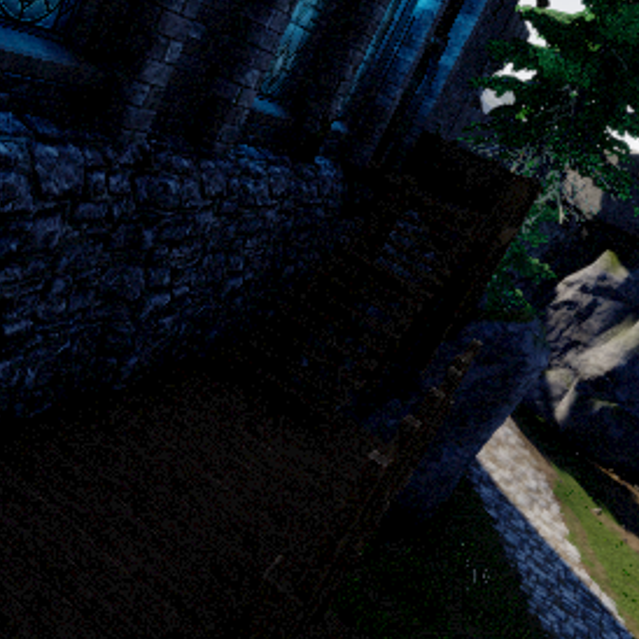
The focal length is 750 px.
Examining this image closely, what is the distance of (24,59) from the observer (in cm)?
572

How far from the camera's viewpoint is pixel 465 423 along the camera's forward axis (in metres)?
18.9

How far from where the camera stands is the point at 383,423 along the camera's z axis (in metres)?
17.9

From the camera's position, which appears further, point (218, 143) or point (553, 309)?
point (553, 309)

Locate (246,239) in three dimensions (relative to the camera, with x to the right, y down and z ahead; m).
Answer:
(-1.09, -1.19, 10.64)

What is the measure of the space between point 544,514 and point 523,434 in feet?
15.1

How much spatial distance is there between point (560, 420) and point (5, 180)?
3028 centimetres

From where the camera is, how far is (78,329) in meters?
7.84

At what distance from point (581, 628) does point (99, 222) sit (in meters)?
17.4

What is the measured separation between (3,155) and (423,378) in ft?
43.5

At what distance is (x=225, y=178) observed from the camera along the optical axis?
30.4 ft

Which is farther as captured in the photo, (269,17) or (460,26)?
(460,26)

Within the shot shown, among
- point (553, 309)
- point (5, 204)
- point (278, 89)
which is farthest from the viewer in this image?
point (553, 309)

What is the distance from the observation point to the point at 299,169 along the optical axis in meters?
11.9

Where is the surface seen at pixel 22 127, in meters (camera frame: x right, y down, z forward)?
(-2.58, -1.67, 6.08)

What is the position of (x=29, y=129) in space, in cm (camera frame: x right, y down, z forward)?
(-258, -169, 624)

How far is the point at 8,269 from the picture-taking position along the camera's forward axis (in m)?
6.21

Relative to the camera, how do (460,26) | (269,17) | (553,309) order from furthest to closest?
(553,309) > (460,26) > (269,17)

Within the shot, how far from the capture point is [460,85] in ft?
65.2

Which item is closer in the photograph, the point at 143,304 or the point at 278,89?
the point at 143,304

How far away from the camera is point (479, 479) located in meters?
24.8

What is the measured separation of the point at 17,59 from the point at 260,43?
353 centimetres

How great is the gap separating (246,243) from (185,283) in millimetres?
1416
